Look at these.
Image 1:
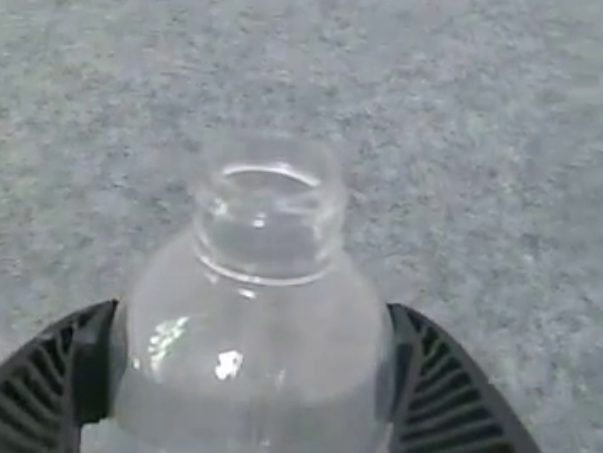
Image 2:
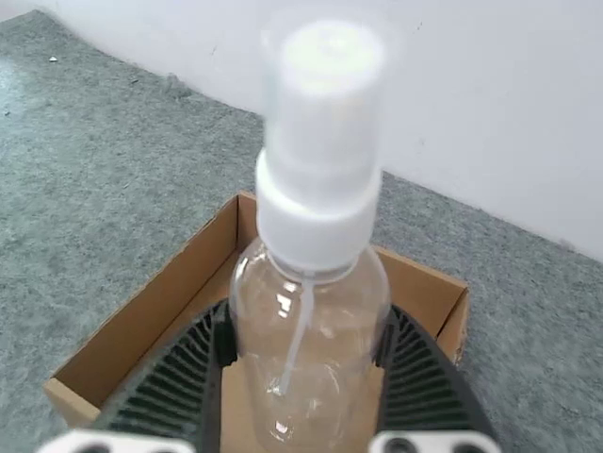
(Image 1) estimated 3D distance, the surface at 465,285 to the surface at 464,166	62 millimetres
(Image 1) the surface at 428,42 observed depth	388 millimetres
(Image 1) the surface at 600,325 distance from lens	295 millimetres
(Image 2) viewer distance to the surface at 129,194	347 millimetres
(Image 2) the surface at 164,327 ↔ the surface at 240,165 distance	172 millimetres
